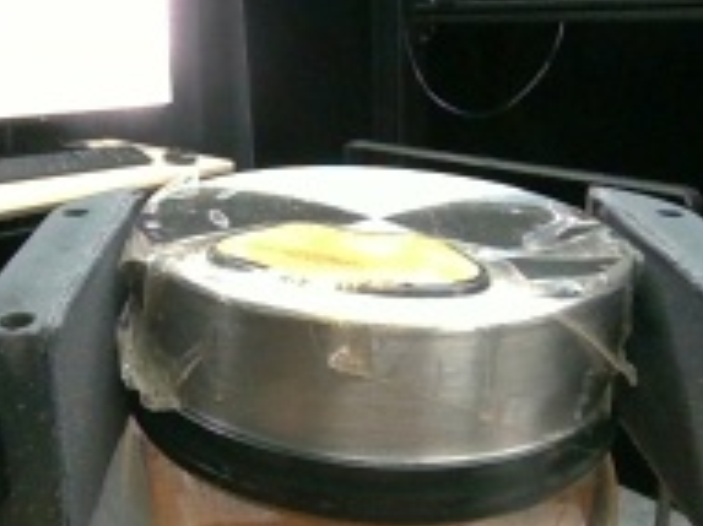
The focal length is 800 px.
nearer to lens (point [90, 134] / point [671, 119]) = Point [671, 119].
range point [539, 12] to point [406, 64] = 0.9 feet.
camera-to-point [406, 64] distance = 5.1 feet.
